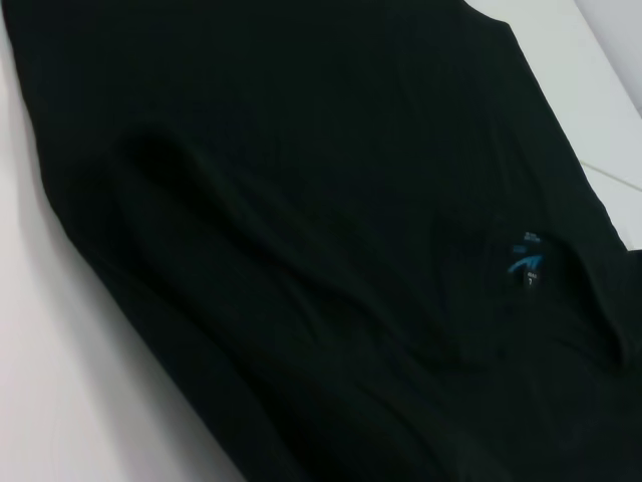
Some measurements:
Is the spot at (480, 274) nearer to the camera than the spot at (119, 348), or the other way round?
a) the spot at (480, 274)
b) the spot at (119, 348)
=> b) the spot at (119, 348)
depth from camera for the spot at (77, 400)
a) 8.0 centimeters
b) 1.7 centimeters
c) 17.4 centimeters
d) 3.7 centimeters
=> c) 17.4 centimeters
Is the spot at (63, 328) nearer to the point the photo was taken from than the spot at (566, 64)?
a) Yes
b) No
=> a) Yes
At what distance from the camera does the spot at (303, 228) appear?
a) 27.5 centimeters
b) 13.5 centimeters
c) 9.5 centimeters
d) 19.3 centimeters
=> a) 27.5 centimeters
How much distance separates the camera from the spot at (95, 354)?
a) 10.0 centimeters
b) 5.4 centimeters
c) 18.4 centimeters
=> c) 18.4 centimeters
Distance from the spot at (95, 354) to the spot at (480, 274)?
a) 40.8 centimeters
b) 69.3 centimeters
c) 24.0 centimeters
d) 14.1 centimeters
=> c) 24.0 centimeters
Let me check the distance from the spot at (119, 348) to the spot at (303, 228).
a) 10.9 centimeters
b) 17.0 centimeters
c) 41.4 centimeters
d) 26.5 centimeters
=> a) 10.9 centimeters
